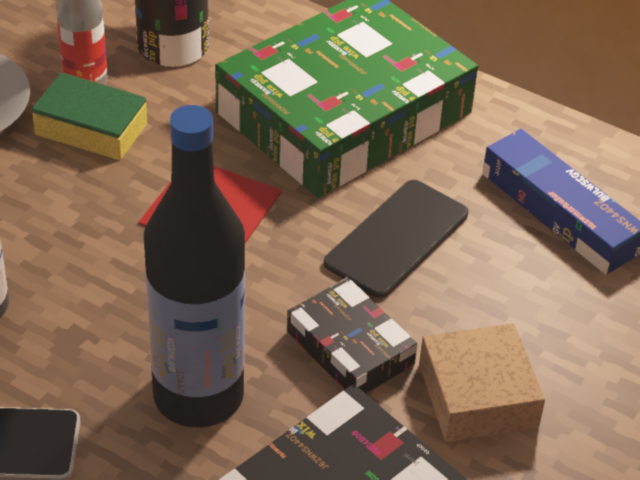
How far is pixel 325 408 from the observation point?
4.196ft

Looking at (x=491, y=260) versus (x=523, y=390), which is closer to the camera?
(x=523, y=390)

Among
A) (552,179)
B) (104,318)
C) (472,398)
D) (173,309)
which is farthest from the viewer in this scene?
(552,179)

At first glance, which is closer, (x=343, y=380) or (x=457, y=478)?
(x=457, y=478)

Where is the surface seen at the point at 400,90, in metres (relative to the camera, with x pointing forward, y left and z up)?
(1.504, -0.077, 0.142)

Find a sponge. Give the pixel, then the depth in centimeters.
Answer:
(90, 116), 150.1 centimeters

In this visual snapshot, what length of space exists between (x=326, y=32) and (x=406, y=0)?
1.71 meters

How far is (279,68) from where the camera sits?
152.0 centimetres

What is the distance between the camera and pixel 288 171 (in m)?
1.50

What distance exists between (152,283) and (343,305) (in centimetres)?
21.9

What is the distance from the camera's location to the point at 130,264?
1415 mm

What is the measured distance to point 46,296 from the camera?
138.4cm

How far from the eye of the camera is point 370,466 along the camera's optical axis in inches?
48.82

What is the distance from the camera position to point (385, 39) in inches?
61.32

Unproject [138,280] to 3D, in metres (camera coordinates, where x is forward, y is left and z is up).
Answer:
(1.402, 0.161, -0.036)

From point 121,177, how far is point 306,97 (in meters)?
0.19

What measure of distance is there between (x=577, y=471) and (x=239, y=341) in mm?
293

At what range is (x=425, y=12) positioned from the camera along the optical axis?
10.527 ft
